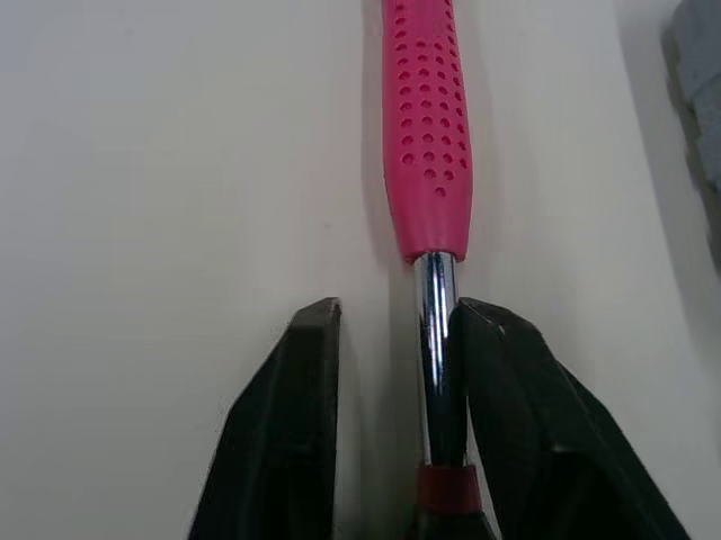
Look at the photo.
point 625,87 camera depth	12.9 cm.
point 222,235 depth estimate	10.7 cm.
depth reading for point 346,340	10.2 cm.
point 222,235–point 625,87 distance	12.3 cm.
